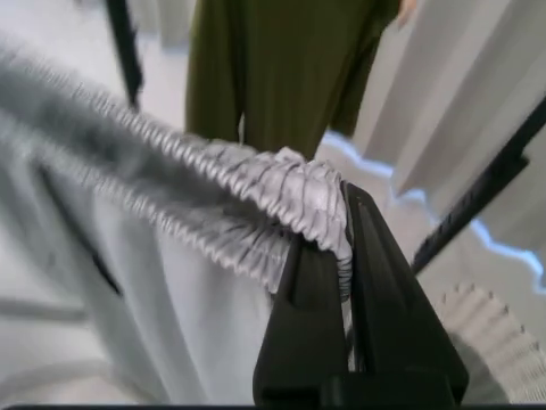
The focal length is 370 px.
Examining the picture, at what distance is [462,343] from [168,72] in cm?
147.9

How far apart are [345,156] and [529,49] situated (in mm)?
705

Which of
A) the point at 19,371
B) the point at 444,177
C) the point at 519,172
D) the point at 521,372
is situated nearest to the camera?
the point at 519,172

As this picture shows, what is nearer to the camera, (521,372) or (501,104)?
(521,372)

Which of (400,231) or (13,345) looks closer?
(13,345)

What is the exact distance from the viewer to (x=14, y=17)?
1.70 m

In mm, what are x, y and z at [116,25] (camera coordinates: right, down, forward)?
(-296, -342, 726)

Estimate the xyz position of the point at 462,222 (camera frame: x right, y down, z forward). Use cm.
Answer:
(29.1, 2.7, 54.2)

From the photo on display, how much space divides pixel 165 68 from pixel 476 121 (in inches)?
49.35

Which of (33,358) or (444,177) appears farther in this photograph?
(444,177)

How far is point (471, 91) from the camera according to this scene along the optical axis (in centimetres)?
98.1

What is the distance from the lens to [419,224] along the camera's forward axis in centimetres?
127.5

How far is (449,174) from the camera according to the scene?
3.883 ft

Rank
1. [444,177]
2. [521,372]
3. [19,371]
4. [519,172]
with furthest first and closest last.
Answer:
[444,177], [19,371], [521,372], [519,172]

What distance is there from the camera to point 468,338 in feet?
2.38

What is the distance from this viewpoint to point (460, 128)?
1068 millimetres

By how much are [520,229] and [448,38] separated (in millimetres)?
671

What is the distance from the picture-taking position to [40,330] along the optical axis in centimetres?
96.1

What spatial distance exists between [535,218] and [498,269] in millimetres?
213

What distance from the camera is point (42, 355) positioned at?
927 mm

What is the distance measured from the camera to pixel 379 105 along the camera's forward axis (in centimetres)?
122.1

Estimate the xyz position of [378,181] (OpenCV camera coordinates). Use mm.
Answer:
(401, -89, 1373)

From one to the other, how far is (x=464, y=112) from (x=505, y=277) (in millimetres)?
588
